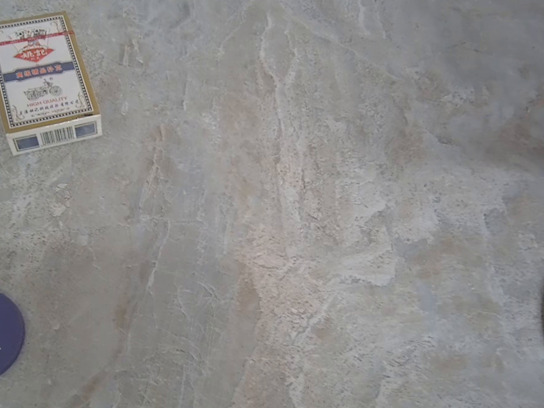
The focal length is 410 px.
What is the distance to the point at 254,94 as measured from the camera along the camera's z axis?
315 mm

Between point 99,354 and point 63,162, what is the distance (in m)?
0.12

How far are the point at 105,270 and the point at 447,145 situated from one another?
258mm

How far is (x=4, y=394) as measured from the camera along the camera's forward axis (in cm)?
16.9

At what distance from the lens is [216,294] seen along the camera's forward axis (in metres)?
0.23

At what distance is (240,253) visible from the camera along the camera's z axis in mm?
249

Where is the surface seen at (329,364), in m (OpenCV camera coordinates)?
(0.030, 0.085, 0.233)

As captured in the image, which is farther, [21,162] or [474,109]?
[474,109]

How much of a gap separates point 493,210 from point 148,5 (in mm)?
285

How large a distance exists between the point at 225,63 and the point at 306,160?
94mm

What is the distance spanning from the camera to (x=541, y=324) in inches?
11.39

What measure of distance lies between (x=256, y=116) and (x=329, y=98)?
60mm

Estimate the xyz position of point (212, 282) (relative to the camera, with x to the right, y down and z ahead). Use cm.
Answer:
(-3.6, 4.3, 23.4)

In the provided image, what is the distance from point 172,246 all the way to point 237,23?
0.19 metres

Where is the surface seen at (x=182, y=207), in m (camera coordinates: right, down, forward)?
(-0.057, 0.002, 0.253)

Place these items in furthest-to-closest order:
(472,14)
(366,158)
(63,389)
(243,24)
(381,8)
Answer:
1. (472,14)
2. (381,8)
3. (243,24)
4. (366,158)
5. (63,389)

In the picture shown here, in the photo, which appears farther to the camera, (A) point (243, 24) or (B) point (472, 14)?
(B) point (472, 14)

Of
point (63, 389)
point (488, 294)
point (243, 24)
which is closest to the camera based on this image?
point (63, 389)

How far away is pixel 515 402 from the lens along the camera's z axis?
0.846 ft

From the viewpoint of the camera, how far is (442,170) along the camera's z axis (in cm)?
33.0

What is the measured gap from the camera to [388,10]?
1.315ft

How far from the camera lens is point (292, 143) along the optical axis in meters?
0.30

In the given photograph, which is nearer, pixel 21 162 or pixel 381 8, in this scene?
pixel 21 162
